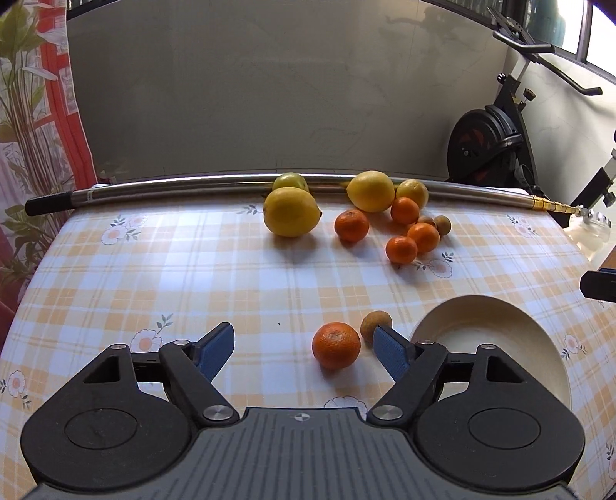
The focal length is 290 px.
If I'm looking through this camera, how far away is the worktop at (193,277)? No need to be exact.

279mm.

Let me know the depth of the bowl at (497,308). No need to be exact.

245mm.

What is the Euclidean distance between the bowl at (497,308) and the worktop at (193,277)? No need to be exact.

316mm.

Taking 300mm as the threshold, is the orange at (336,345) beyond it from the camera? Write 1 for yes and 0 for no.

0

